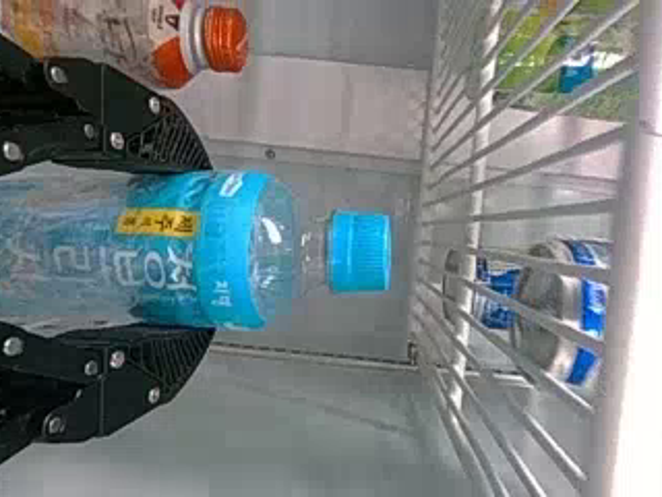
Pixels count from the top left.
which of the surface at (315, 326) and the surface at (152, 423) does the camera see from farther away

the surface at (315, 326)

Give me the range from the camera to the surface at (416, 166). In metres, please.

0.419 m

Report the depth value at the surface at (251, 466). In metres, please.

0.218 m

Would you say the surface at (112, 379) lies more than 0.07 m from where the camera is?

yes

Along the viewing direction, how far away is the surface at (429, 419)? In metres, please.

0.288 m

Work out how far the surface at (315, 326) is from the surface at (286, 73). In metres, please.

0.238 m

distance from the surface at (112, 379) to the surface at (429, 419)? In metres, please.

0.214 m

